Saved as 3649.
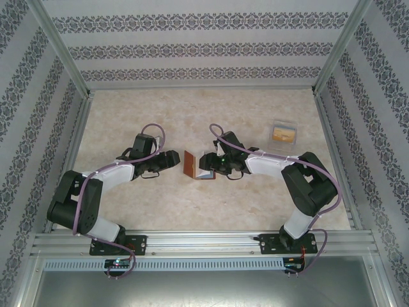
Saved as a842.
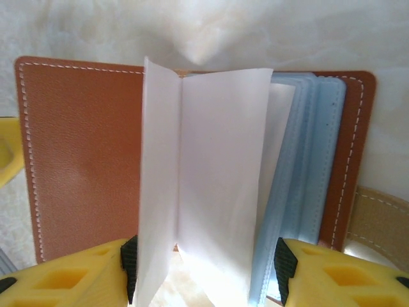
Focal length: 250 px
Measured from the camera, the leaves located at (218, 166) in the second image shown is 9.9cm away.
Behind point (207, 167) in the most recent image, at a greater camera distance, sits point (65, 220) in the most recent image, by 2.2cm.
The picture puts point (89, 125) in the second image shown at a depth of 11.5cm.
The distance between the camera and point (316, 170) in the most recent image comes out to 9.4cm.
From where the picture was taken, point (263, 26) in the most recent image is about 10.6cm away.
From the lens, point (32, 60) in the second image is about 10.5cm away.
